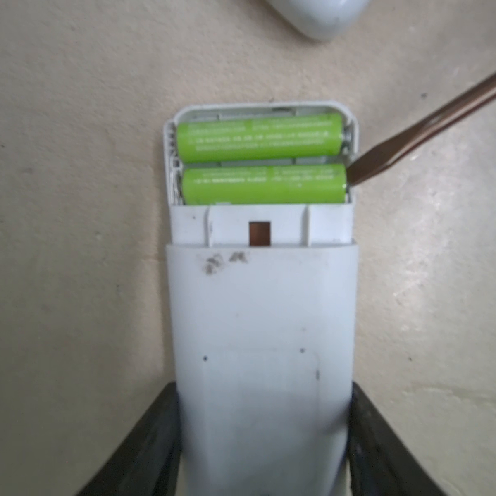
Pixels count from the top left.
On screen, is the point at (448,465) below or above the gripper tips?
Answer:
below
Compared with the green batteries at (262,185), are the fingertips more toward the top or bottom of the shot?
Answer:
bottom
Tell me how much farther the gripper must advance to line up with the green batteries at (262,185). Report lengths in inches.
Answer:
0.4 in
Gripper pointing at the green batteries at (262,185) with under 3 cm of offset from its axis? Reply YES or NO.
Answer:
NO
